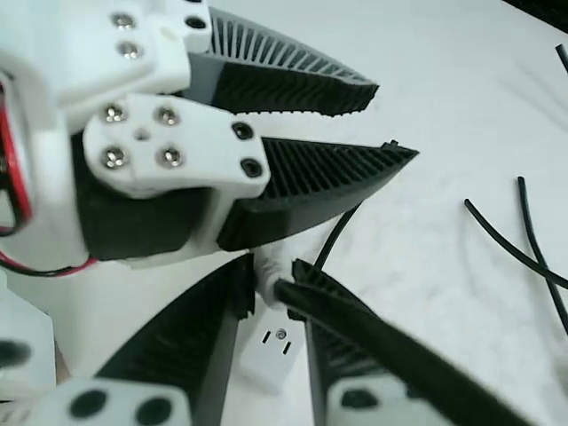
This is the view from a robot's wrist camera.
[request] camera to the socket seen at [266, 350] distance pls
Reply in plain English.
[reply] Maybe 0.213 m.
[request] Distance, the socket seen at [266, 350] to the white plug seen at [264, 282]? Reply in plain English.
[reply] The distance is about 0.103 m.
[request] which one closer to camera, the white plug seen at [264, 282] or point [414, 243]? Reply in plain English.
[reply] The white plug seen at [264, 282] is closer to the camera.
